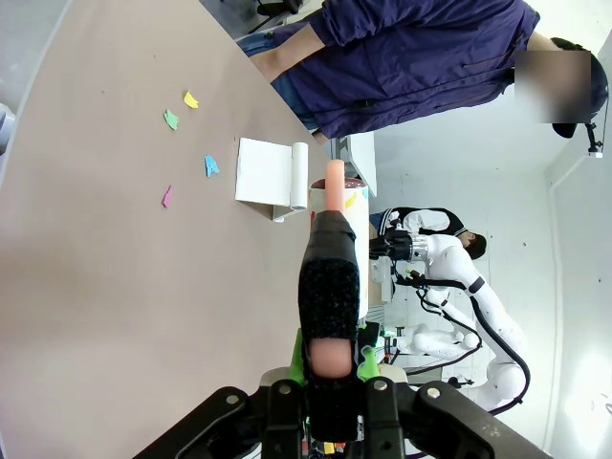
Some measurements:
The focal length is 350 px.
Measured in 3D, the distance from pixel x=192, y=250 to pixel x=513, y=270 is 387.2 cm.
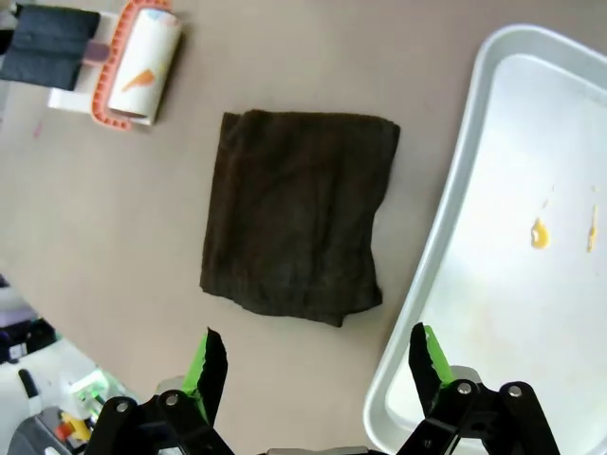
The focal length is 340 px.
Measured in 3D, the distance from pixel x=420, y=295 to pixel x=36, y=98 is 62.0 cm.
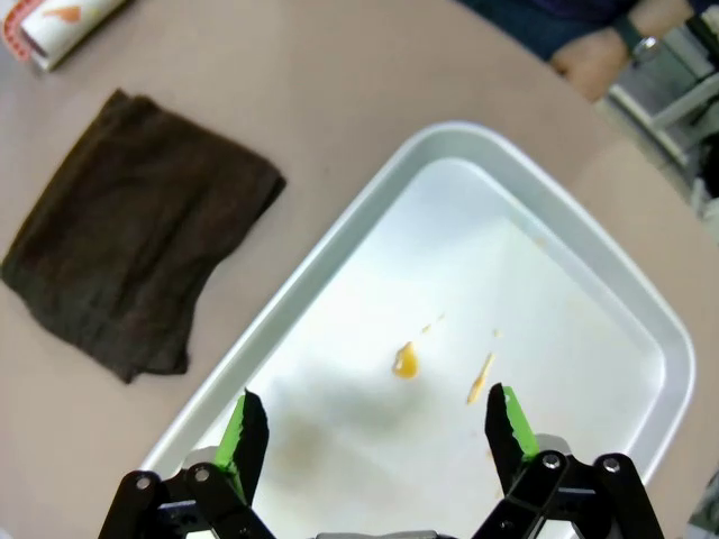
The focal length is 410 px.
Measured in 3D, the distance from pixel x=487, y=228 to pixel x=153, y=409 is 24.6 cm.
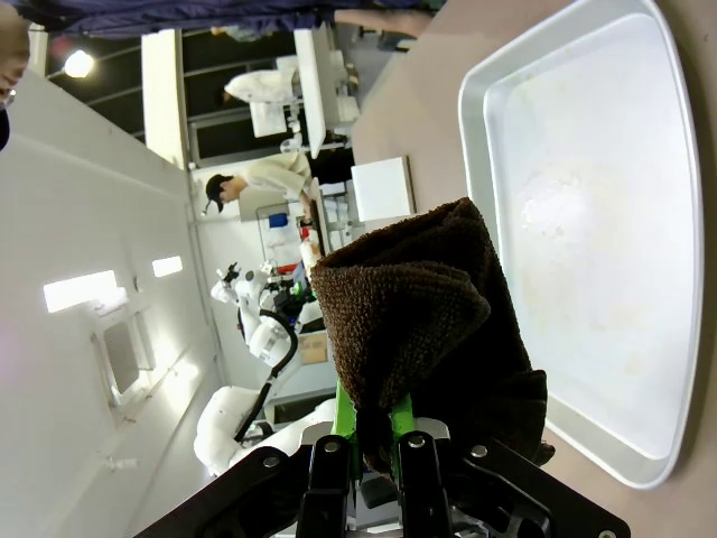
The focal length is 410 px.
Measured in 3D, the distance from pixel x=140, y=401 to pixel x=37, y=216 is 182.3 cm.
